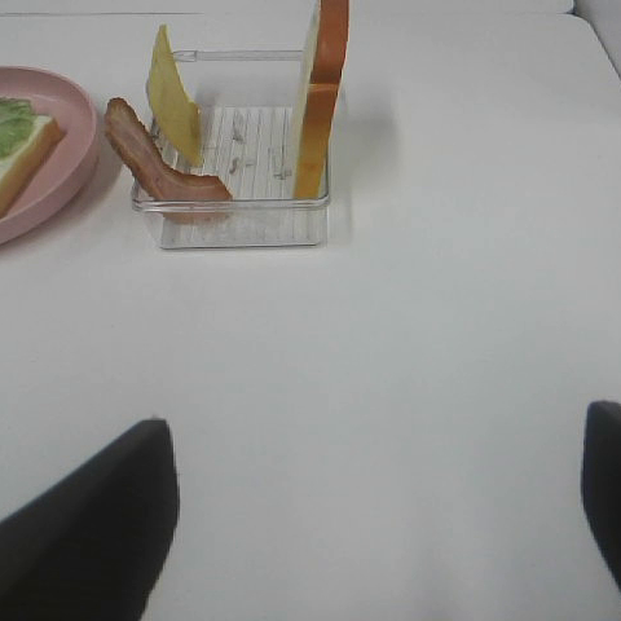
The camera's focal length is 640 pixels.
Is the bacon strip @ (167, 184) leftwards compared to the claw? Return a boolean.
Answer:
True
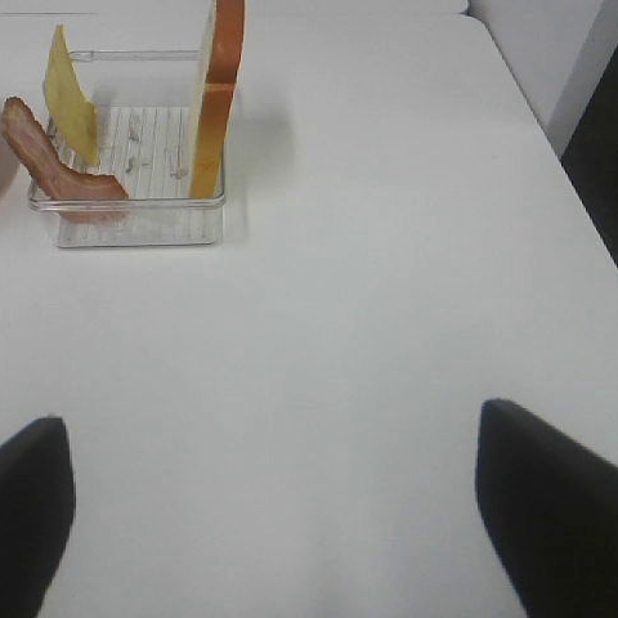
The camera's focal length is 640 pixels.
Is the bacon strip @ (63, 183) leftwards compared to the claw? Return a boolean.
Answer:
True
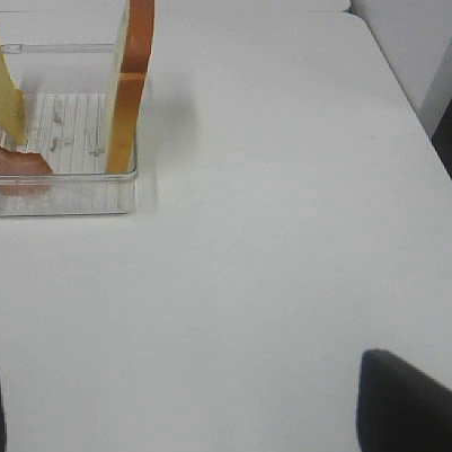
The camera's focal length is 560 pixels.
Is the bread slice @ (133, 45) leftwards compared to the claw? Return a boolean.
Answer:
True
